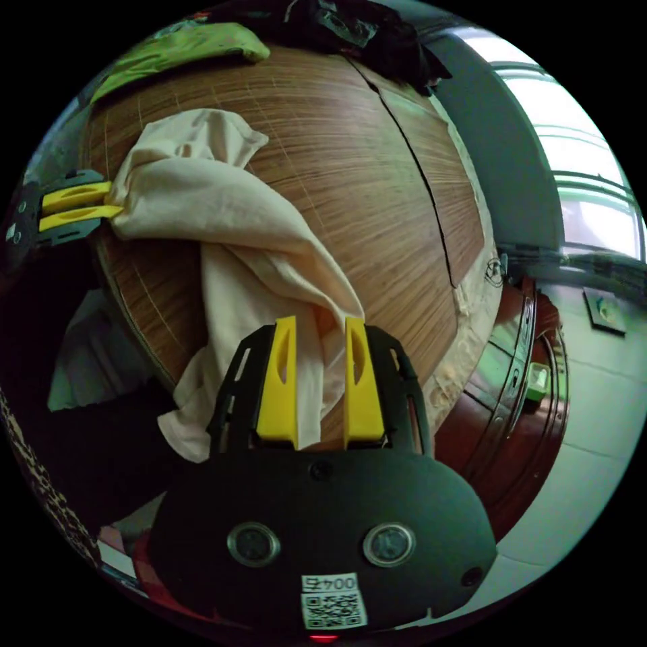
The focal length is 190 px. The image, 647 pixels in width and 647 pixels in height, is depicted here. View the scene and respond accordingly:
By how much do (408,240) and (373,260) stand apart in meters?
0.139

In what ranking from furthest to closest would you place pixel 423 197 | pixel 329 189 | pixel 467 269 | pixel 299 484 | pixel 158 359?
pixel 467 269 > pixel 423 197 > pixel 329 189 > pixel 158 359 > pixel 299 484

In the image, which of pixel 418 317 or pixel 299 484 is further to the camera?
pixel 418 317

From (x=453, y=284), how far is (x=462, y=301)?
126 millimetres

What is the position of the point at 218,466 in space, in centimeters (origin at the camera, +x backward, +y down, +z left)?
(-4.4, 4.4, 3.4)

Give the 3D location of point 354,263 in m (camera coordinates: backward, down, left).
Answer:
(-0.334, -0.119, -0.055)

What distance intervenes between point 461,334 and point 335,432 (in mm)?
643

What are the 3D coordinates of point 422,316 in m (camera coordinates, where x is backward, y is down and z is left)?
(-0.473, -0.032, -0.268)

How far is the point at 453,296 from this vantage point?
569 mm

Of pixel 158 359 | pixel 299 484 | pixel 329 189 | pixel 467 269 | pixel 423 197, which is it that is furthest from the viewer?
pixel 467 269

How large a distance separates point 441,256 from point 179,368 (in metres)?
0.684

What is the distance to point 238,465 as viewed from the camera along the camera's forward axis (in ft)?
0.147

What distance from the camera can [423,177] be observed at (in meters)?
0.404

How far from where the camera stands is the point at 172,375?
0.205 meters

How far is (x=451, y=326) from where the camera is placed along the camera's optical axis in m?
0.591

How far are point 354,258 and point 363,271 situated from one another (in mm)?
31

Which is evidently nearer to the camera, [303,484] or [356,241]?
[303,484]

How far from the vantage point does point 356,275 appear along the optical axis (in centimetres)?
33.9

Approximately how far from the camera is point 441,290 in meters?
0.511

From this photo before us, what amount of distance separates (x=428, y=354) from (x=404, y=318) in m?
0.190

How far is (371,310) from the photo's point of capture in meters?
0.372

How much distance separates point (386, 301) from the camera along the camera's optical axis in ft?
1.281

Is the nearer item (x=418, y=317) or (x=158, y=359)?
(x=158, y=359)
